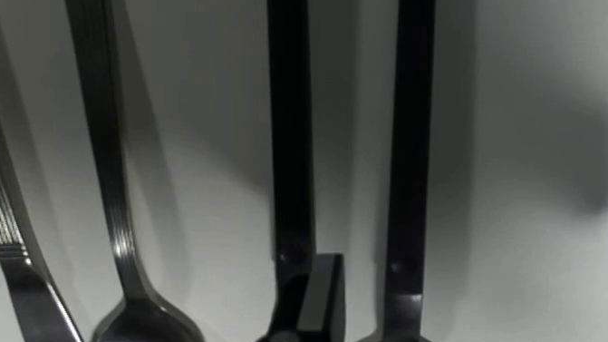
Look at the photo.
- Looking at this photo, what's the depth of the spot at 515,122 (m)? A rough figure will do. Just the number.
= 0.17
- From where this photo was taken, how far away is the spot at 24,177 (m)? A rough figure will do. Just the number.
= 0.20
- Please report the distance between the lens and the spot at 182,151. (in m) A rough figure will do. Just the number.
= 0.19
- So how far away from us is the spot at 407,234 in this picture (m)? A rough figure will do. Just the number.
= 0.18
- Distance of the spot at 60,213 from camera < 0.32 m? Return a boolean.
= true
